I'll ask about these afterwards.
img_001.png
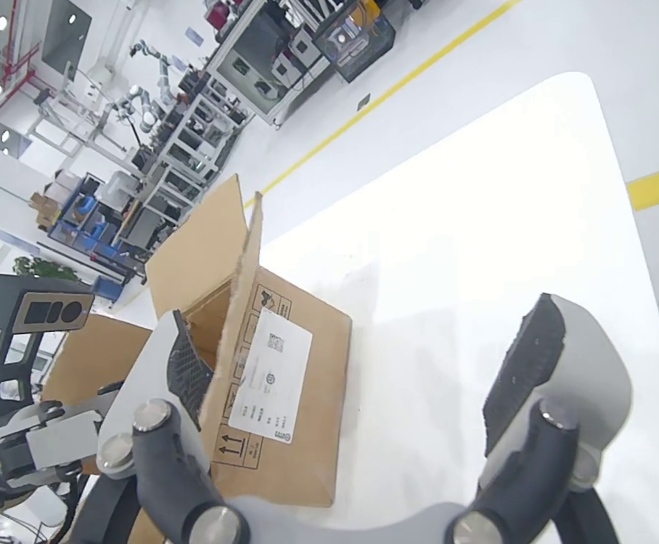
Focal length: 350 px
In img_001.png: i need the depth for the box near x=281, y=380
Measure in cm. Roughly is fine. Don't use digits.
Thirty-seven centimetres
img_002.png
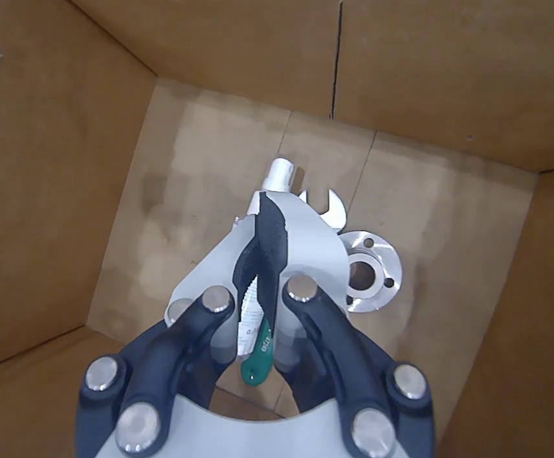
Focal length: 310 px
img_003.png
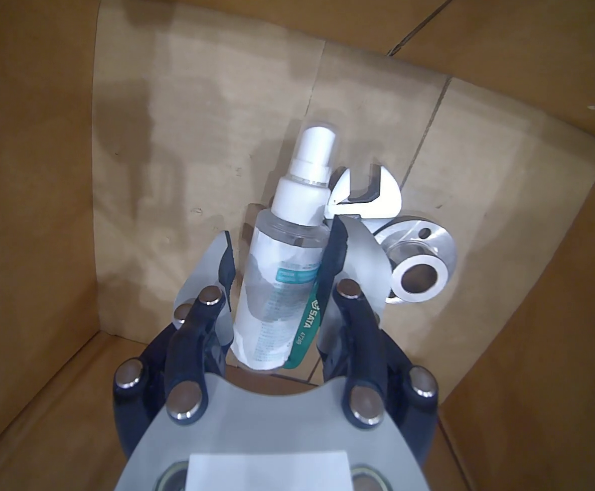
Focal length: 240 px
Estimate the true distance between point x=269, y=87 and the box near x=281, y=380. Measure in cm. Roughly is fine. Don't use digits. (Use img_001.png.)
Three hundred seventy-six centimetres
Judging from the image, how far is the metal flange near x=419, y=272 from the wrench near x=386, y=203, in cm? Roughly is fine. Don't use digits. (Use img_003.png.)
Four centimetres
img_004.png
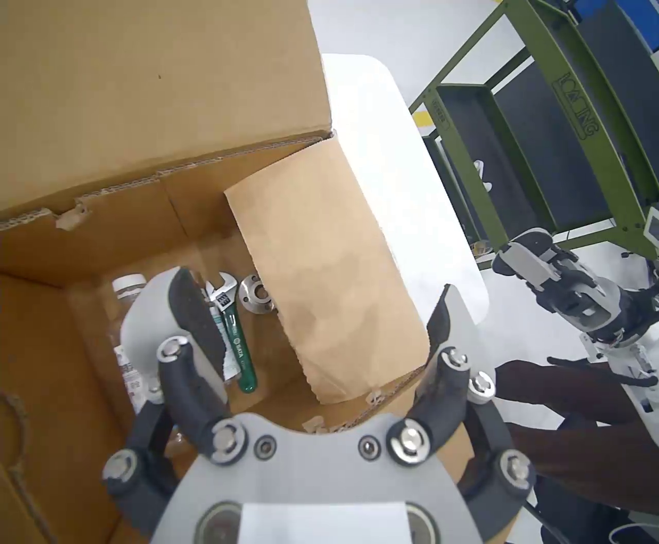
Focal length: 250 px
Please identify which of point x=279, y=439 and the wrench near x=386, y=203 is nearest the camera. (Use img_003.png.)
Point x=279, y=439
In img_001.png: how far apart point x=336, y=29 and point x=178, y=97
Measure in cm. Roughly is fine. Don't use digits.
Three hundred twenty-nine centimetres
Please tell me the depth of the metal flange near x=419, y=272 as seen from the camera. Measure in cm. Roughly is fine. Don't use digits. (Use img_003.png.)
Fourteen centimetres
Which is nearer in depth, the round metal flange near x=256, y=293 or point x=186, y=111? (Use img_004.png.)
Point x=186, y=111
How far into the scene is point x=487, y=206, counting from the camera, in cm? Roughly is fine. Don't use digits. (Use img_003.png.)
Fourteen centimetres
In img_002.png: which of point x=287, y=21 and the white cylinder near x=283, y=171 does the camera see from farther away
The white cylinder near x=283, y=171
